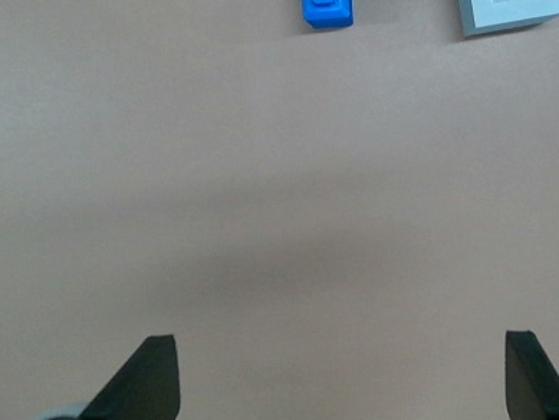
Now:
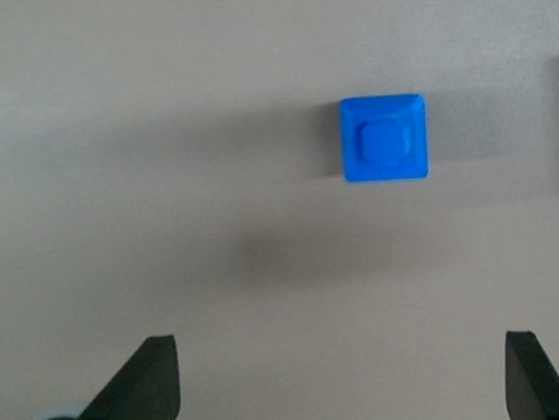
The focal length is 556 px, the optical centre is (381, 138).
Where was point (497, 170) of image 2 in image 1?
[400, 28]
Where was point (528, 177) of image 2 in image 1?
[418, 32]
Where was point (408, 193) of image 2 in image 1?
[347, 43]
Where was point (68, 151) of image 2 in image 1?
[145, 23]
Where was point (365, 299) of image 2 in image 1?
[323, 108]
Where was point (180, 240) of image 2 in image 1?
[212, 75]
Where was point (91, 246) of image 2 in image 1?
[159, 80]
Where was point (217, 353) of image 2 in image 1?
[235, 142]
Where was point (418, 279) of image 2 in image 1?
[355, 95]
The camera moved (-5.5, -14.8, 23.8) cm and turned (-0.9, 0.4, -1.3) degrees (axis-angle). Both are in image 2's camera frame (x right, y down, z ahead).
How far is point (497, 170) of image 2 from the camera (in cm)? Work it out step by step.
Same point in image 1: (400, 28)
Lens distortion: small
Without the rotation = (400, 28) rotated by (0.9, -0.4, 1.3) degrees = (399, 19)
Disparity in y = 19 - 170 = -151 px
Pixels from centre = 19 - 138 = -119 px
Depth = (focal length · move down - pixels from centre · move ahead) / disparity = (556 · (-14.8) - (-119) · 23.8) / (-151) = (-8228.8 - (-2832.2)) / (-151) = -5396.6 / (-151) = 35.7 cm
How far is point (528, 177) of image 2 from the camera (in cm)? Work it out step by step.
Same point in image 1: (418, 32)
Lens distortion: small
Without the rotation = (418, 32) rotated by (0.9, -0.4, 1.3) degrees = (417, 24)
Disparity in y = 24 - 177 = -153 px
Pixels from centre = 24 - 138 = -114 px
Depth = (focal length · move down - pixels from centre · move ahead) / disparity = (556 · (-14.8) - (-114) · 23.8) / (-153) = (-8228.8 - (-2713.2)) / (-153) = -5515.6 / (-153) = 36.0 cm
